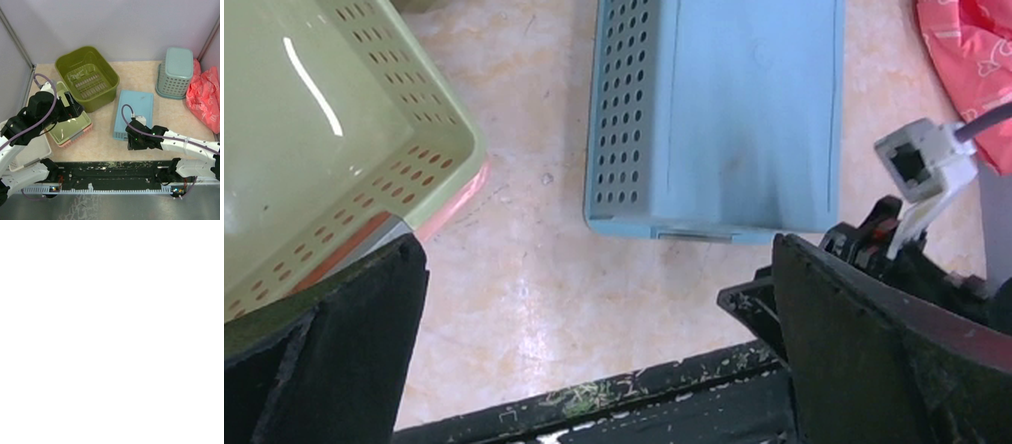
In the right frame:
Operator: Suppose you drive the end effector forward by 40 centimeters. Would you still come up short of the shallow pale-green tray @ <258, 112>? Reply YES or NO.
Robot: NO
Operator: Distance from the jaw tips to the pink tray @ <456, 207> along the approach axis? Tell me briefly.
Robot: Looks like 12.6 centimeters.
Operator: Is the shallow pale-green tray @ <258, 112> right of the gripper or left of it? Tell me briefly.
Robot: Left, that's it.
